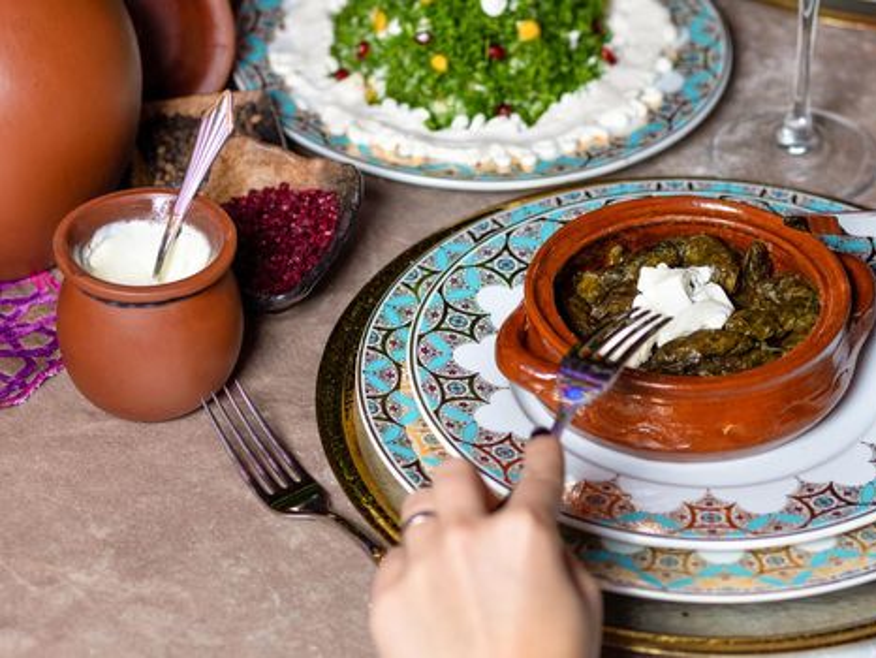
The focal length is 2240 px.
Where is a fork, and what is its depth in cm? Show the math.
Pixel: (273, 465)
Edges: (209, 397), (375, 561)
Size in pixels = sqrt((375 - 209)^2 + (561 - 397)^2) = 233 px
Physical size: about 9.7 cm
Depth = focal length * physical size / size in pixels = 2240 * 9.7 / 233 = 93.3 cm
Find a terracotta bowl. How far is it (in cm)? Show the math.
Pixel: (696, 397)
Edges: (504, 326), (861, 344)
Size in pixels = sqrt((861 - 504)^2 + (344 - 326)^2) = 357 px
Physical size: about 14.2 cm
Depth = focal length * physical size / size in pixels = 2240 * 14.2 / 357 = 89.1 cm
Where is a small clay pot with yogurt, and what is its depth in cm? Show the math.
Pixel: (147, 318)
Edges: (130, 190), (162, 420)
Size in pixels = sqrt((162 - 130)^2 + (420 - 190)^2) = 232 px
Physical size: about 9.7 cm
Depth = focal length * physical size / size in pixels = 2240 * 9.7 / 232 = 93.7 cm
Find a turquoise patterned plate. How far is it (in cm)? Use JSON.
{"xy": [769, 563], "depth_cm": 85.1}
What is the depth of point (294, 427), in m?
0.964
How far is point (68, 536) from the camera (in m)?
0.905
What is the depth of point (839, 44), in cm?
127.4
